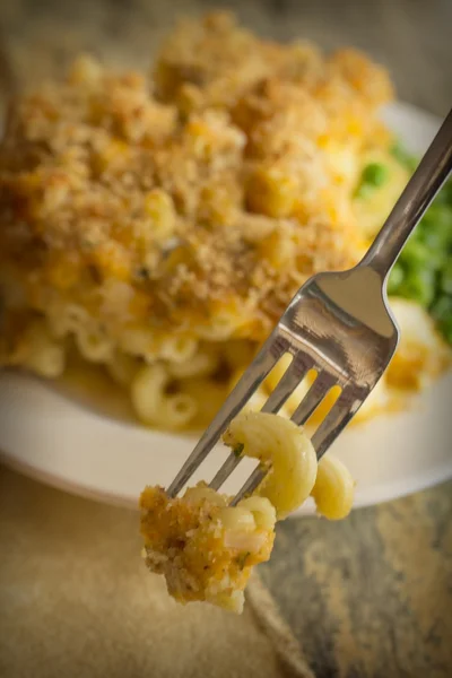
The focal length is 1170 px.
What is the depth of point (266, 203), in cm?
38.7
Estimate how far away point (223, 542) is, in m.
0.238
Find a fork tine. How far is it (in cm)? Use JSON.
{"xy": [231, 408], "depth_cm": 26.8}
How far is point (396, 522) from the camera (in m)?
0.348
